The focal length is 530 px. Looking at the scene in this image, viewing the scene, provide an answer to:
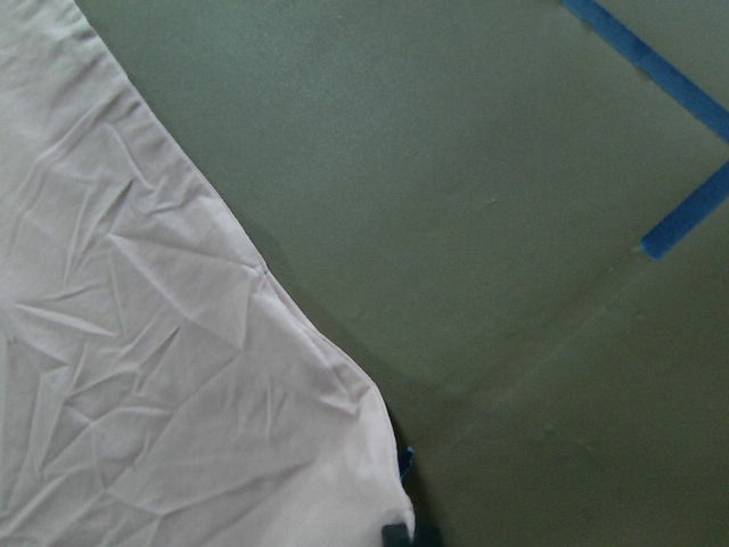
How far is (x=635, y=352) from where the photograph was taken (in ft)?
0.658

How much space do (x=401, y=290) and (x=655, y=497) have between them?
0.120 metres

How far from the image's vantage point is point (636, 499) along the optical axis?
0.628ft

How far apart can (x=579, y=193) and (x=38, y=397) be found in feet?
0.822

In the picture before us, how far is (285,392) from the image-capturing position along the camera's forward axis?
0.217 m

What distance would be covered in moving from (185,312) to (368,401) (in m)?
0.089

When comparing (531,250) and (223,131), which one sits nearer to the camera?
(531,250)

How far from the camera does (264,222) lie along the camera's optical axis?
0.234 meters

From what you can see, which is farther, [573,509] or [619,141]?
[619,141]

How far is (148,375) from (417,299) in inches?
4.75

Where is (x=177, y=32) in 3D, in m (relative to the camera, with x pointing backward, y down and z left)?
(-0.261, -0.119, 0.094)

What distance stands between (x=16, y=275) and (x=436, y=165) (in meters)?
0.202

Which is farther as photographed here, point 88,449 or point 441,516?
point 88,449

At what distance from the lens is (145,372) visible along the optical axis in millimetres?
229

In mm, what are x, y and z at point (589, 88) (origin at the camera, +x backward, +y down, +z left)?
(-222, -78, -94)

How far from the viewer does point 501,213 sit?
219 millimetres

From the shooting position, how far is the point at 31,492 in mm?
227

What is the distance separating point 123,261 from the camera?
0.240 m

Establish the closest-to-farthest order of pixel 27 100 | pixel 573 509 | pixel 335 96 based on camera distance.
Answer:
pixel 573 509 → pixel 335 96 → pixel 27 100

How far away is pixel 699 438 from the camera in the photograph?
19.2cm

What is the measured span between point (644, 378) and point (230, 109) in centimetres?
21.1

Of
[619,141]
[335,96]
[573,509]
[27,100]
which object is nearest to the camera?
[573,509]

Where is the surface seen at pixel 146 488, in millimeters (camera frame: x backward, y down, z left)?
(-220, 90, 92)
